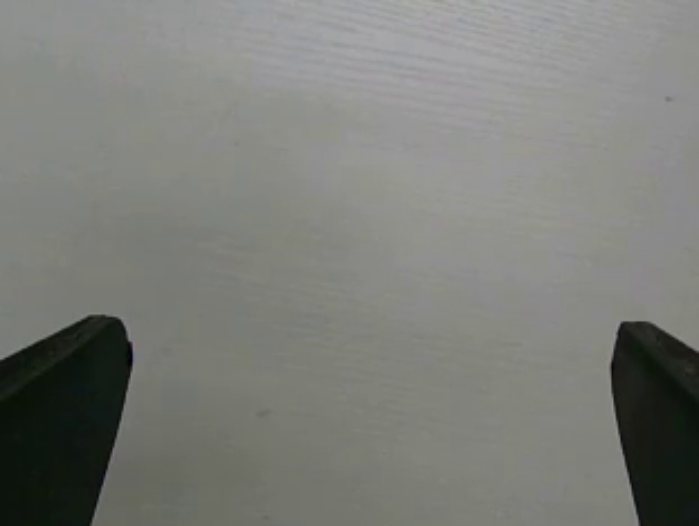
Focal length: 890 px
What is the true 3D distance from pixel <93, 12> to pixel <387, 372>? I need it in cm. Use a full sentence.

The actual distance between pixel <93, 12> and pixel <387, 372> is close to 18.6 cm.

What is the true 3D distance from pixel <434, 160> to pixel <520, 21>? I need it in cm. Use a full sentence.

The actual distance between pixel <434, 160> and pixel <520, 21> is close to 6.8 cm.

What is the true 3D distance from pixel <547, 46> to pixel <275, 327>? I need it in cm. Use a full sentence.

The actual distance between pixel <547, 46> and pixel <275, 327> is close to 16.2 cm.

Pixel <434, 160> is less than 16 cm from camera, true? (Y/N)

N

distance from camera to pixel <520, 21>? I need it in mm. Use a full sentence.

In this image, the depth of pixel <520, 21> is roughly 360 mm.

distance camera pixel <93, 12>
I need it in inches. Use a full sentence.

From the lens, pixel <93, 12> is about 13.6 in away.

